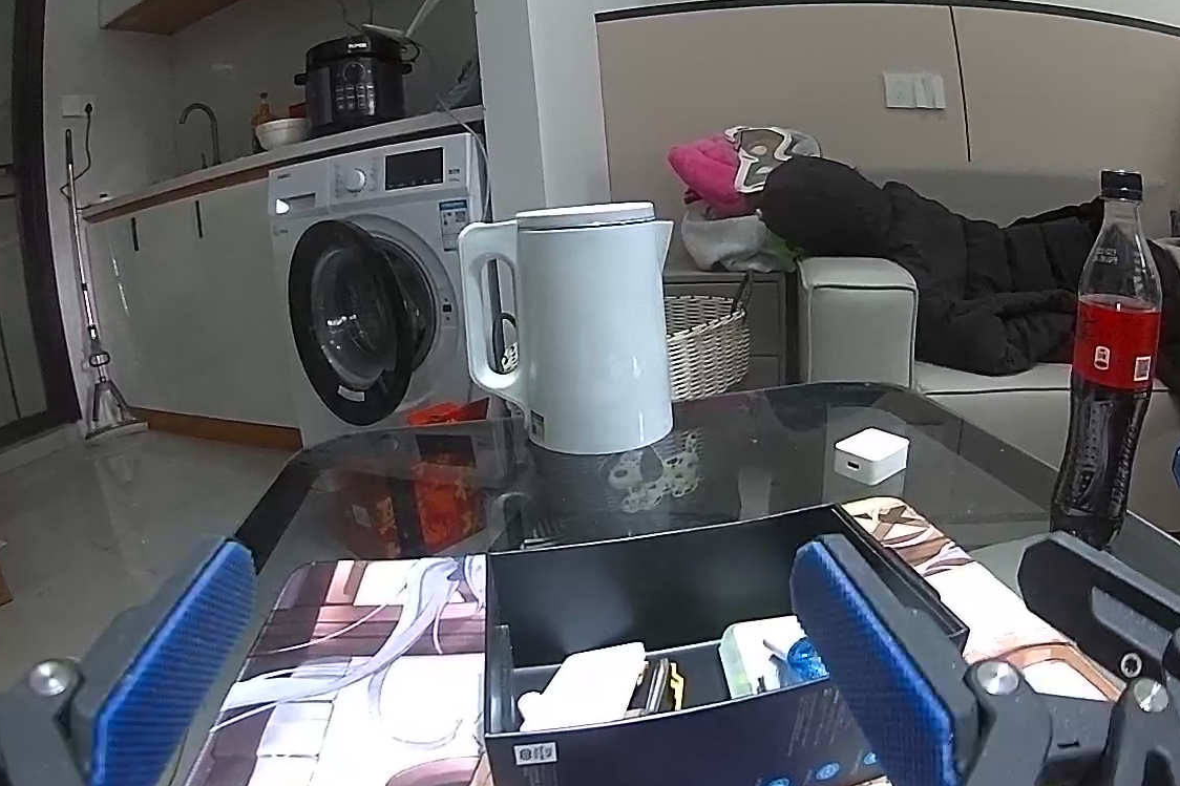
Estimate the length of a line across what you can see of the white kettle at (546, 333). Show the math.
Real span ≈ 18.9 cm
Edge pixels: (466, 340), (665, 323)
Apparent span = sqrt((665 - 466)^2 + (340 - 323)^2) = 200 px
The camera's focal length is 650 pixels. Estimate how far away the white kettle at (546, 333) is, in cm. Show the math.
Distance from the camera = focal length * real span / apparent span = 650 * 18.9 / 200 = 61.4 cm
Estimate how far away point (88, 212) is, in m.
2.07
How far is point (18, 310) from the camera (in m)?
1.88
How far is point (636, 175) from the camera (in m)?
1.77
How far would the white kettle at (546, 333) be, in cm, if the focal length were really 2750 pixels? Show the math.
Distance from the camera = focal length * real span / apparent span = 2750 * 18.9 / 200 = 259.9 cm
